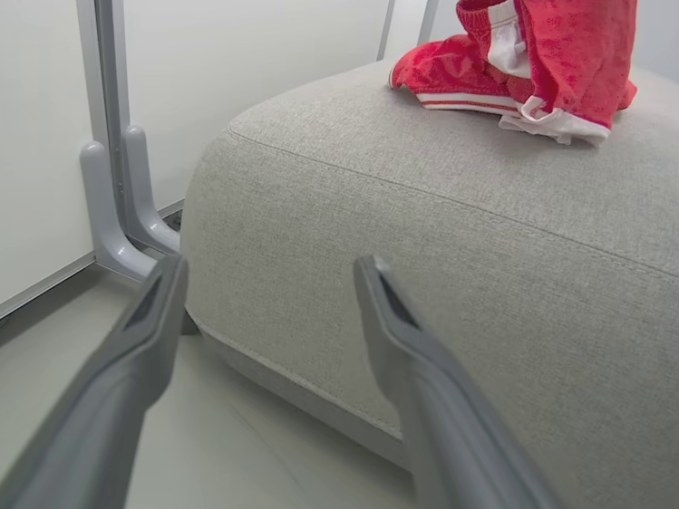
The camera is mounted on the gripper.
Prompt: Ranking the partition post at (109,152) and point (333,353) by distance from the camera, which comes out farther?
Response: partition post at (109,152)

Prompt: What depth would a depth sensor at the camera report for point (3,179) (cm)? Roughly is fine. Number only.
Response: 44

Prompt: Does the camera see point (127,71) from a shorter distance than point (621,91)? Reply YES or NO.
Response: NO

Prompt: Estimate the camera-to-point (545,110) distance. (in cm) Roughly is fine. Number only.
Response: 37

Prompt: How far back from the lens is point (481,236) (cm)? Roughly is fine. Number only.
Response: 31

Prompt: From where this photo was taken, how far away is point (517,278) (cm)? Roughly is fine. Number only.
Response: 31

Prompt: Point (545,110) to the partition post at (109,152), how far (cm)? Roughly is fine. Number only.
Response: 53

